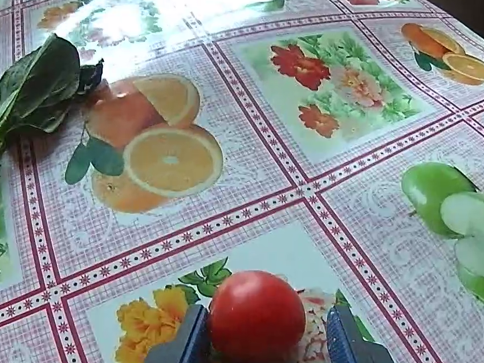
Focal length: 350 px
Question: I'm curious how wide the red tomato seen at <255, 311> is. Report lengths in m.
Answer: 0.032 metres

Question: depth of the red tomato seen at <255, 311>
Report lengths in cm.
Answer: 10.8 centimetres

